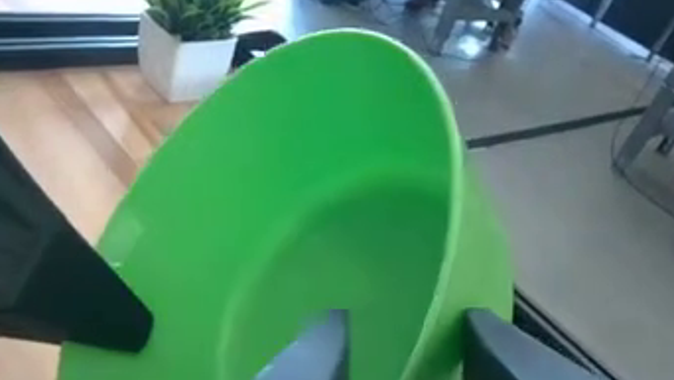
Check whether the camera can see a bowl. yep
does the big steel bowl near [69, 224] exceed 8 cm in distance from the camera The camera can't see the big steel bowl from here.
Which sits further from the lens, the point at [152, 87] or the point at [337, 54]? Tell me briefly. Probably the point at [152, 87].
